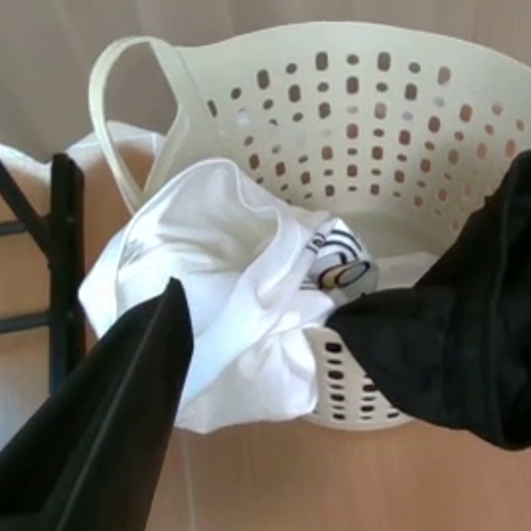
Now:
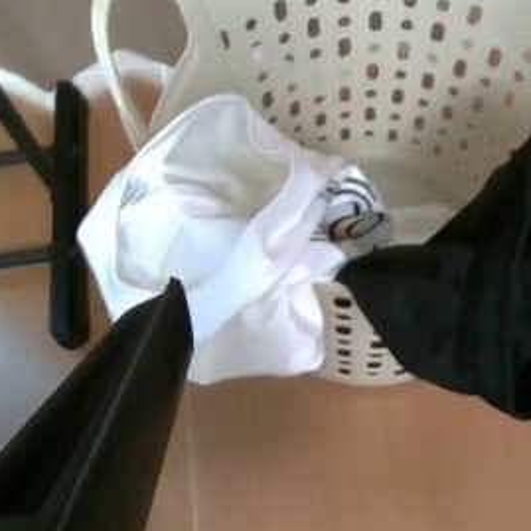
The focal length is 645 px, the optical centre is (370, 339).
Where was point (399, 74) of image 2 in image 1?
[378, 132]
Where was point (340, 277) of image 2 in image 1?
[329, 323]
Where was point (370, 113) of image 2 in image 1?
[352, 170]
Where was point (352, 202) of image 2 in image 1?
[338, 253]
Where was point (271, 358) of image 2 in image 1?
[267, 402]
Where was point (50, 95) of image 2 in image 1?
[46, 168]
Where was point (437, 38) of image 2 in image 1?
[410, 98]
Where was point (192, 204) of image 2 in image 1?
[187, 261]
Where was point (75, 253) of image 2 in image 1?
[74, 314]
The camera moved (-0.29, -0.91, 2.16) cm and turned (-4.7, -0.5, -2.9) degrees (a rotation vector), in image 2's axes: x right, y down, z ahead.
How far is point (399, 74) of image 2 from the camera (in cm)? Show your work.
Same point in image 1: (378, 132)
Lens distortion: small
Without the rotation = (378, 132) rotated by (4.7, 0.5, 2.9) degrees = (396, 73)
Disparity in x = 396 − 399 = -3 px, too small to triangulate
Estimated depth ≈ 74.5 cm
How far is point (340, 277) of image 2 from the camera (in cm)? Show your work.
Same point in image 1: (329, 323)
Lens distortion: small
Without the rotation = (329, 323) rotated by (4.7, 0.5, 2.9) degrees = (337, 268)
Disparity in y = 268 − 277 = -9 px, too small to triangulate
Estimated depth ≈ 47.6 cm
